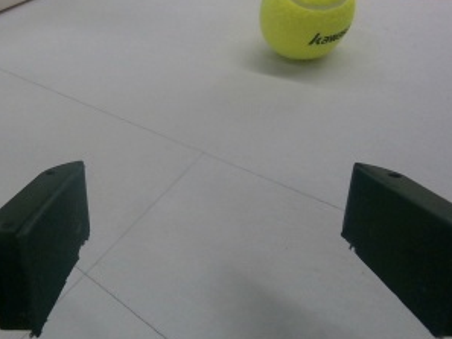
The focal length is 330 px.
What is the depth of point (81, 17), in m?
0.377
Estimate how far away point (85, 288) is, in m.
0.141
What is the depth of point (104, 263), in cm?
14.9
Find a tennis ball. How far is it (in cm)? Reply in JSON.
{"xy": [308, 8], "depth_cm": 21.6}
